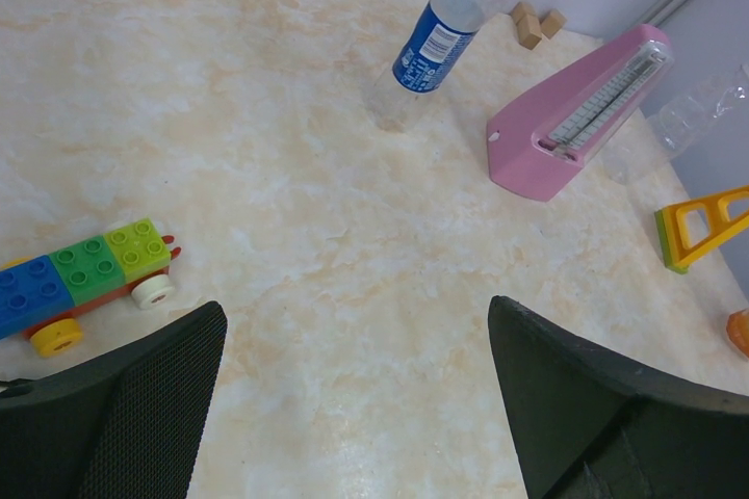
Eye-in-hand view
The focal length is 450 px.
Question: Determine the axial distance between the fingertips and the label at (x=434, y=47). I need it in inches.
Answer: 12.6 inches

Question: Give me the side offset to the bottle at (x=453, y=20), measured from the fingertips. I need it in inches.
Answer: right by 3.2 inches

Question: From where this photo was taken, how far away is the bottle at (x=453, y=20) (inches)?
Answer: 15.1 inches

